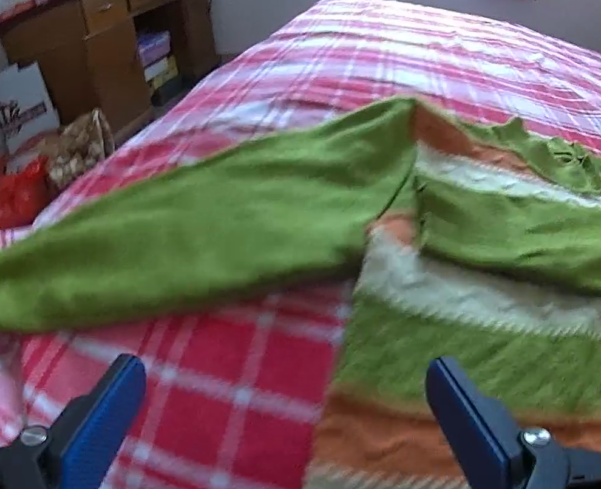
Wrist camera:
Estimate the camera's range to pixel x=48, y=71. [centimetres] 117.5 centimeters
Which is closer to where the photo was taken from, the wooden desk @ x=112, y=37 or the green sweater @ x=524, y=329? The green sweater
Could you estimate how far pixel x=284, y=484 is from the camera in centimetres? 13.0 centimeters
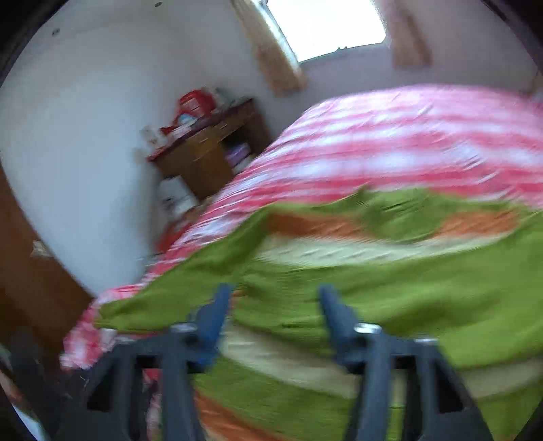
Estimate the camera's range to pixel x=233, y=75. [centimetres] 176.0 centimeters
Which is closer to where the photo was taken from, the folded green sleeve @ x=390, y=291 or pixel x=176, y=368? Pixel x=176, y=368
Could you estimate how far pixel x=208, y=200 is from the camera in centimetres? 156.8 centimeters
